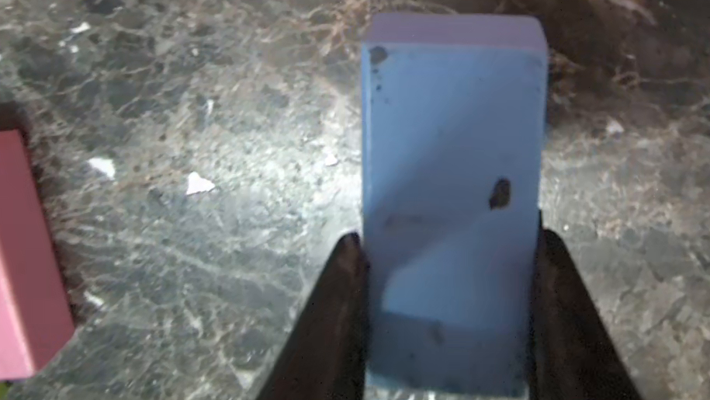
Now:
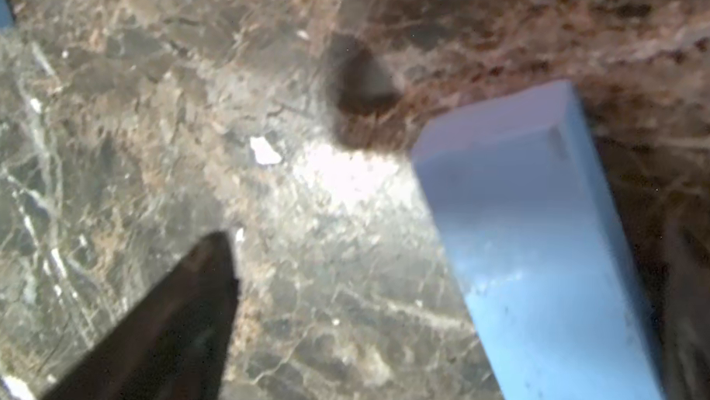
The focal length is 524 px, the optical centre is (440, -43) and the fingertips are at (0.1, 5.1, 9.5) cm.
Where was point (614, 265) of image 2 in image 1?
out of view
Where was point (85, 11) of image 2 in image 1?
[616, 201]
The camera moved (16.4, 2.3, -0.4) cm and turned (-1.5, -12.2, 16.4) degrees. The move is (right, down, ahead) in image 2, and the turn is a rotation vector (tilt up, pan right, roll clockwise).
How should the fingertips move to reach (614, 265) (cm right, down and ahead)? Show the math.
Match in image 1: out of view, so can't triangulate
Depth by eye ~ 7.9 cm
Right of the camera ~ 2.6 cm
Down from the camera ~ 4.3 cm
Offset = (right, down, depth) - fingertips = (2.6, 4.3, 7.9) - (0.1, 5.1, 9.5) = (2.5, -0.8, -1.6) cm
Between the fingers? maybe
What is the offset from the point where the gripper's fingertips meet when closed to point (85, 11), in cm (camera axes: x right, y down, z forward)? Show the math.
Match in image 1: (616, 201)
Lens distortion: small
Corrected for the turn = (616, 201) rotated by (1.5, 12.2, -16.4) degrees = (818, 130)
Disparity in x = 818 - 85 = 733 px
Pixels from centre = 818 - 440 = 378 px
Depth = (focal length * move right - pixels from centre * move ahead) / disparity = (524 * 16.4 - 378 * (-0.4)) / 733 = (8593.6 - (-151.2)) / 733 = 8744.8 / 733 = 11.9 cm
Right of the camera = (x - centre x) * depth / focal length = (85 - 440) * 11.9 / 524 = -8.1 cm
Down from the camera = (y - centre y) * depth / focal length = (11 - (-43)) * 11.9 / 524 = 1.2 cm
Offset = (right, down, depth) - fingertips = (-8.1, 1.2, 11.9) - (0.1, 5.1, 9.5) = (-8.2, -3.9, 2.4) cm
Between the fingers? no
